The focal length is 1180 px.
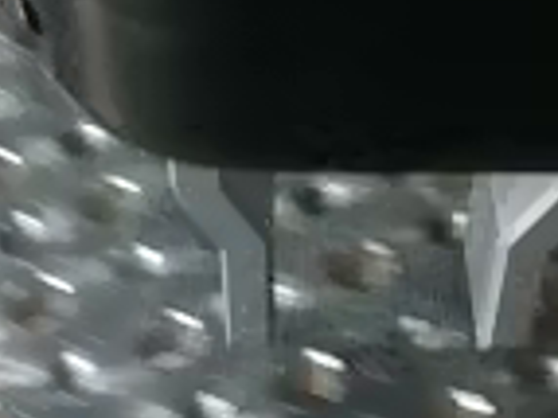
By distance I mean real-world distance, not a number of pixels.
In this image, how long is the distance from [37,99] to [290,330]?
2.51 inches

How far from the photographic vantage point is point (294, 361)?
15.5 cm

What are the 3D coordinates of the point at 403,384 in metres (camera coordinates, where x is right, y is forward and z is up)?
(0.016, 0.151, -0.023)

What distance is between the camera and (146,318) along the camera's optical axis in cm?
16.2

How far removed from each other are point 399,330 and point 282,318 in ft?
0.05

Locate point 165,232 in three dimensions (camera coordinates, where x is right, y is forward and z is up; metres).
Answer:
(-0.016, 0.172, -0.003)

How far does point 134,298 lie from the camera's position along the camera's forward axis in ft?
0.54

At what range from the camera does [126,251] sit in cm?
17.0

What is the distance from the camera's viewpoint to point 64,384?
15.6cm

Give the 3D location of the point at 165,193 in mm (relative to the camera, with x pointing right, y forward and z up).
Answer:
(-17, 177, 2)

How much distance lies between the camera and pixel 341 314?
0.524 feet

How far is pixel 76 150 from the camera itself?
0.610 feet

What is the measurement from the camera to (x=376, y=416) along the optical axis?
0.15 metres

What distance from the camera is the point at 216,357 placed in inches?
6.18

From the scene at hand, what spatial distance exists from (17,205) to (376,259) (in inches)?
2.16
